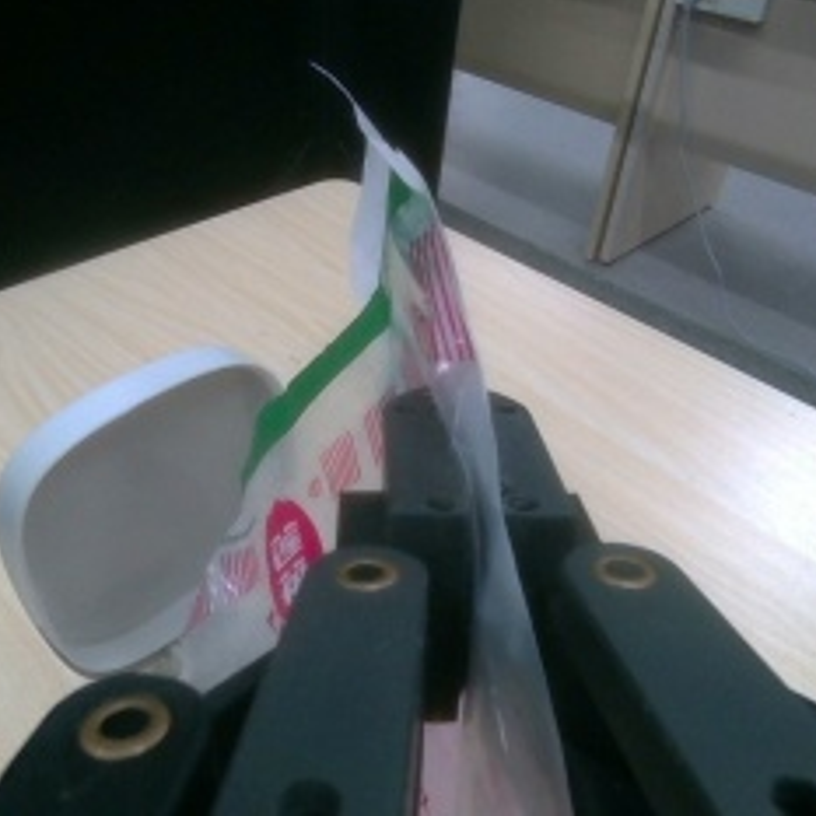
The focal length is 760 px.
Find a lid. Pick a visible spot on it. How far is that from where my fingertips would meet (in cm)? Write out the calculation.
Where the fingertips would meet: pixel (436, 439), depth ≈ 11.2 cm
Lid: pixel (117, 488), depth ≈ 16.8 cm
Forward = object depth − fingertip depth = 16.8 − 11.2 = 5.6 cm
Right of the fingertips ≈ -6.6 cm
Down from the fingertips ≈ 1.4 cm
Total distance = √(forward² + right² + down²) = √(5.6² + (-6.6)² + 1.4²) = 8.8 cm
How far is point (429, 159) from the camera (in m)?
1.384
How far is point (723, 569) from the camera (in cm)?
35.8
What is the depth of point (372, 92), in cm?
121.3
